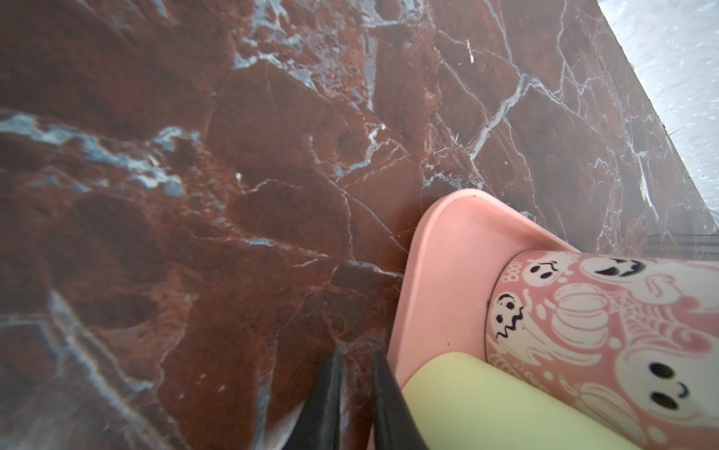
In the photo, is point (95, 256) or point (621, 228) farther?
point (621, 228)

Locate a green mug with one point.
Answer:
(486, 405)

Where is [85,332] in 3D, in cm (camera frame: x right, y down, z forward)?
(-7.2, 2.7, 6.7)

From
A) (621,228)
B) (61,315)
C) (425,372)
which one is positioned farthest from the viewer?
(621,228)

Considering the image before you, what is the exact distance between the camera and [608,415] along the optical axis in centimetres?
8.9

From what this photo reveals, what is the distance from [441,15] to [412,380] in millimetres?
170

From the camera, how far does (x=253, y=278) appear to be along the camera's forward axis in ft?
0.283

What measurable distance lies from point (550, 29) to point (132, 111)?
0.856ft

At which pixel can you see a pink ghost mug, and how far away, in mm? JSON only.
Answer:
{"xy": [603, 331], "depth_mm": 95}

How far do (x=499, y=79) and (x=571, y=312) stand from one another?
12.9 centimetres

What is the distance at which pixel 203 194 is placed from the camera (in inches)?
3.16

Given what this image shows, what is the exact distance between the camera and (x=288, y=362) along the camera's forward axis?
0.298 feet

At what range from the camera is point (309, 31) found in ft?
0.324

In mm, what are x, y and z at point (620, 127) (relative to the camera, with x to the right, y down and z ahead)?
(256, -88, 246)

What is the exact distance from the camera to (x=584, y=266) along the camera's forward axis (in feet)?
0.381

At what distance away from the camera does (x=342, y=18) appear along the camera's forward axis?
106mm

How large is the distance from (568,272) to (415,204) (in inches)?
3.03

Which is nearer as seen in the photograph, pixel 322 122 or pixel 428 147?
pixel 322 122

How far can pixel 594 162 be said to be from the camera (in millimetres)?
216
